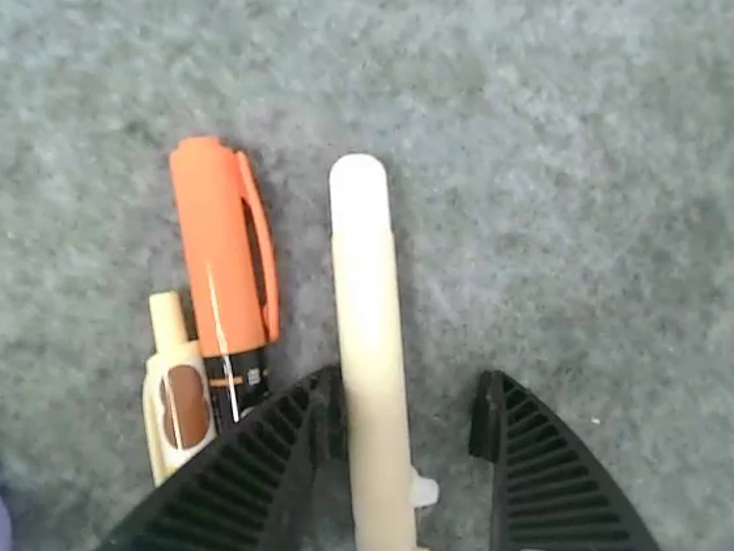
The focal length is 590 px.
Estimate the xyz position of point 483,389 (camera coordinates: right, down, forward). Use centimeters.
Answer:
(2.3, 2.3, 11.7)

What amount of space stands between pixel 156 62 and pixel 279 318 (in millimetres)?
60

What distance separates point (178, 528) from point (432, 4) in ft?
0.369

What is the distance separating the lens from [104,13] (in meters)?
0.127

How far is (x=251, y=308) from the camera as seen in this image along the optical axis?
0.377 ft

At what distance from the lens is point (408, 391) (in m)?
0.124

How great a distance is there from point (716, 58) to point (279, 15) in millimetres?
97

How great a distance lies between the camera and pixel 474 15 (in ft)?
0.426

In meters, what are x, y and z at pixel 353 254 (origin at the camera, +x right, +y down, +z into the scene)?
(-0.003, -0.004, 0.116)

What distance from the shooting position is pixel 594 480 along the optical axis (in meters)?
0.091

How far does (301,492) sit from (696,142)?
112 mm

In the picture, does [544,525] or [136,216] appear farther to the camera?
[136,216]

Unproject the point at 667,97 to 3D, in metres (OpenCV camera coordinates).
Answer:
(0.067, -0.040, 0.130)

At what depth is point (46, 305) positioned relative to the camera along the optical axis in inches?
4.85

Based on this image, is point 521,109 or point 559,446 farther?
point 521,109

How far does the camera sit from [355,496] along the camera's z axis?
11.7 cm

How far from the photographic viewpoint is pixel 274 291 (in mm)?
118

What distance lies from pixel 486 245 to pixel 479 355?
0.078ft

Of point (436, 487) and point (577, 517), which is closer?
point (577, 517)

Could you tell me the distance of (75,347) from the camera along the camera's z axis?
123 mm

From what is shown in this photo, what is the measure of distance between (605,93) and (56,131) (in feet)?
0.383
